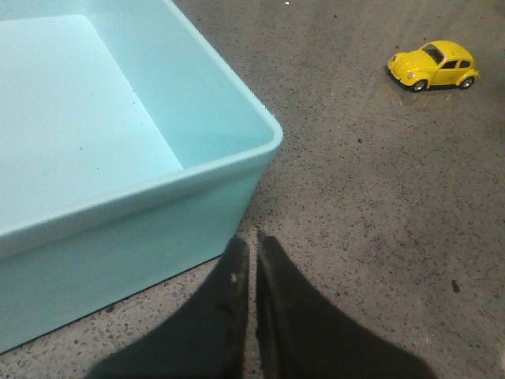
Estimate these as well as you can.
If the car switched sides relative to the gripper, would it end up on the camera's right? no
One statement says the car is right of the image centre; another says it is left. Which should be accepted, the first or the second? the first
